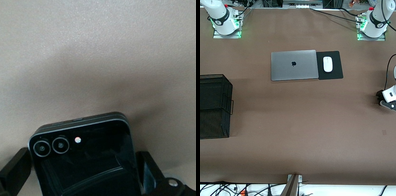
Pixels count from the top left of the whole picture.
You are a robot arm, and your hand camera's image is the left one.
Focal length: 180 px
Q1. Give the lateral move that would center the gripper on the black flip phone at (85, 158). In cm, please.
A1. 0.3 cm right

